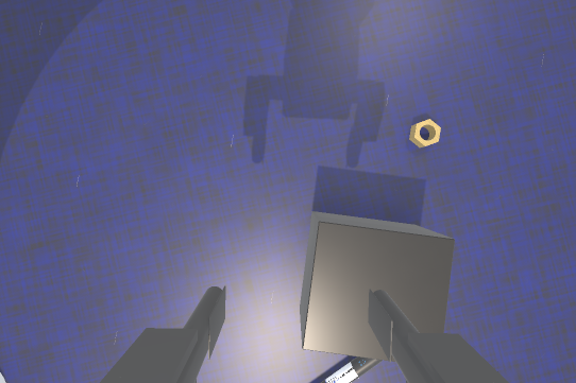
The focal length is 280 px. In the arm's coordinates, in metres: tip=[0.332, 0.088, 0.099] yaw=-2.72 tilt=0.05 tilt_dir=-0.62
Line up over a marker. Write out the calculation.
Marker: pixel (336, 382)
Where the gripper would land: (294, 245)
Offset right in the picture ≈ 0.046 m
Offset up in the picture ≈ -0.136 m
Picture right, in the arm's axes = (cos(yaw), sin(yaw)) = (cos(-2.72), sin(-2.72)) = (-0.912, -0.409)
Picture up, in the arm's axes = (-sin(yaw), cos(yaw)) = (0.409, -0.912)
Move = offset right × picture right + offset up × picture up = 0.046 × (-0.912, -0.409) + (-0.136) × (0.409, -0.912) = (-0.098, 0.105) m
Target = tip + move = (0.332, 0.088) + (-0.098, 0.105) = (0.234, 0.193) m
Distance to move = √((-0.098)² + 0.105²) = 0.144 m
Lined up already (within 0.02 m)? 0.144 ≥ 0.02, so no
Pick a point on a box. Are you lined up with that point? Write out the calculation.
Box: pixel (375, 267)
Where the gripper would land: (294, 245)
Offset right in the picture ≈ 0.065 m
Offset up in the picture ≈ 0.001 m
Picture right, in the arm's axes = (cos(yaw), sin(yaw)) = (cos(-2.72), sin(-2.72)) = (-0.912, -0.409)
Picture up, in the arm's axes = (-sin(yaw), cos(yaw)) = (0.409, -0.912)
Move = offset right × picture right + offset up × picture up = 0.065 × (-0.912, -0.409) + 0.001 × (0.409, -0.912) = (-0.059, -0.027) m
Target = tip + move = (0.332, 0.088) + (-0.059, -0.027) = (0.273, 0.061) m
Distance to move = √((-0.059)² + (-0.027)²) = 0.065 m
Lined up (within 0.02 m)? 0.065 ≥ 0.02, so no
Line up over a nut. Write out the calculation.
Nut: pixel (432, 129)
Where the gripper would land: (294, 245)
Offset right in the picture ≈ 0.144 m
Offset up in the picture ≈ 0.130 m
Picture right, in the arm's axes = (cos(yaw), sin(yaw)) = (cos(-2.72), sin(-2.72)) = (-0.912, -0.409)
Picture up, in the arm's axes = (-sin(yaw), cos(yaw)) = (0.409, -0.912)
Move = offset right × picture right + offset up × picture up = 0.144 × (-0.912, -0.409) + 0.130 × (0.409, -0.912) = (-0.078, -0.177) m
Target = tip + move = (0.332, 0.088) + (-0.078, -0.177) = (0.254, -0.089) m
Distance to move = √((-0.078)² + (-0.177)²) = 0.193 m
Lined up already (within 0.02 m)? 0.193 ≥ 0.02, so no
